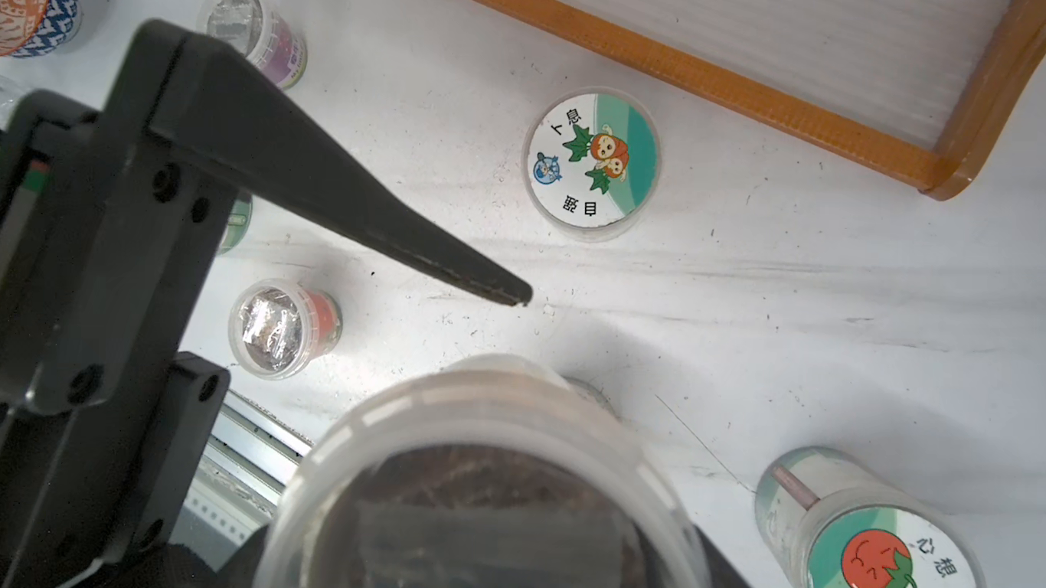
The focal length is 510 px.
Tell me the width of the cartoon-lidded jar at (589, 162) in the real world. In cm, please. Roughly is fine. Around 8 centimetres.
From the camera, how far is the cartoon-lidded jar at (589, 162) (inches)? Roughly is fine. Around 12 inches.
